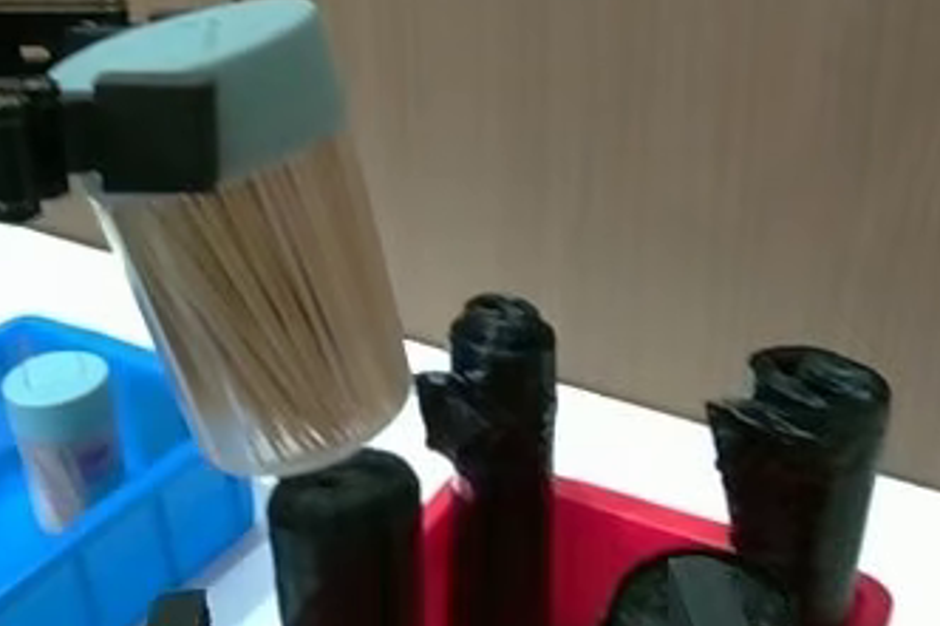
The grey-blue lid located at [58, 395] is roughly 5 cm across.
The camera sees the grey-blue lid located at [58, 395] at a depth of 52 cm.
